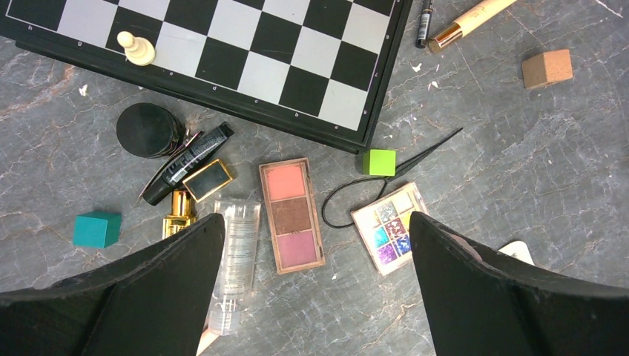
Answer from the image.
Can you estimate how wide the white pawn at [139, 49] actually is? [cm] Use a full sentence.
The span of the white pawn at [139, 49] from edge to edge is 2.7 centimeters.
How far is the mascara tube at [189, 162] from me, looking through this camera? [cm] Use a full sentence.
The range from the camera to the mascara tube at [189, 162] is 27.9 centimeters.
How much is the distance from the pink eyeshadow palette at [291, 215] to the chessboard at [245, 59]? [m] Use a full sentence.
The Euclidean distance from the pink eyeshadow palette at [291, 215] to the chessboard at [245, 59] measures 0.144 meters.
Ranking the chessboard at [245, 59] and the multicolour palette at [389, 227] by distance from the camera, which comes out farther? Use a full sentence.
Of the pair the chessboard at [245, 59] and the multicolour palette at [389, 227], the one farther out is the multicolour palette.
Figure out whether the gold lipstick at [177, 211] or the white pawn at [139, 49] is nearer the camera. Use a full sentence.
Measured from the camera, the closer of the white pawn at [139, 49] and the gold lipstick at [177, 211] is the white pawn.
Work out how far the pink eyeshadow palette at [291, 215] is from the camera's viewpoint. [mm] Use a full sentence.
The z-distance from the camera to the pink eyeshadow palette at [291, 215] is 306 millimeters.
